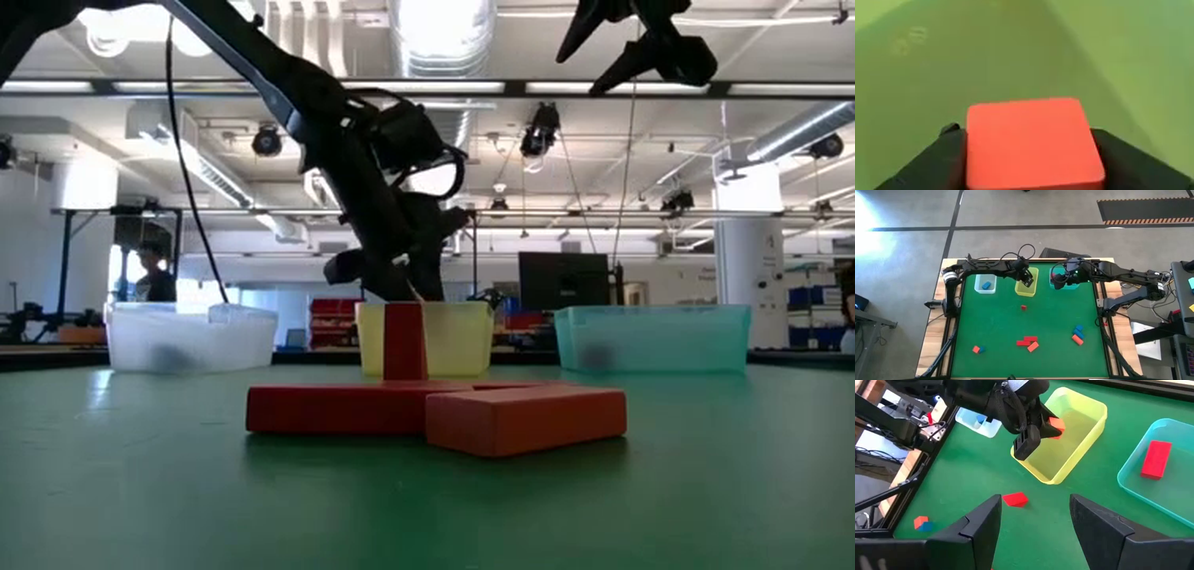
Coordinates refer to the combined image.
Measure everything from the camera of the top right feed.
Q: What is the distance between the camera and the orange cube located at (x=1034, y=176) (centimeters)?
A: ~8.4 centimeters
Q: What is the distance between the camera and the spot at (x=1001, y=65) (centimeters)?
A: ~16.7 centimeters
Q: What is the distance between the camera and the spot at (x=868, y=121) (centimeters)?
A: ~15.0 centimeters
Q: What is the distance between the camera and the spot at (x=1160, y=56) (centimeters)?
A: ~14.5 centimeters
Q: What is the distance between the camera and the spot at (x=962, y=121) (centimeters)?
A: ~16.0 centimeters
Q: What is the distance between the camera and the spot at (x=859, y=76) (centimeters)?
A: ~15.1 centimeters
